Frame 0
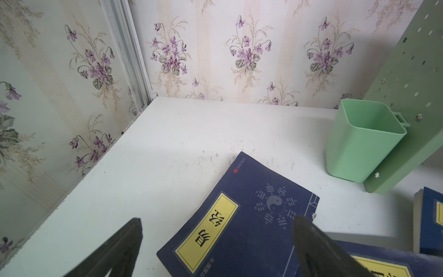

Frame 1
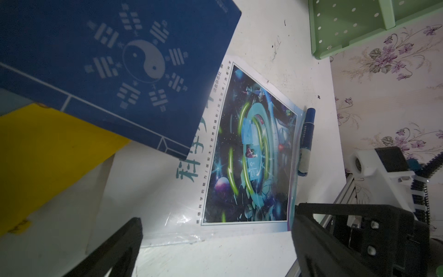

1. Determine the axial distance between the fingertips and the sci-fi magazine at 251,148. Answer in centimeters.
about 11.2 cm
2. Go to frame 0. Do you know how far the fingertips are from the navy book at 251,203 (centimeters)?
about 13.8 cm
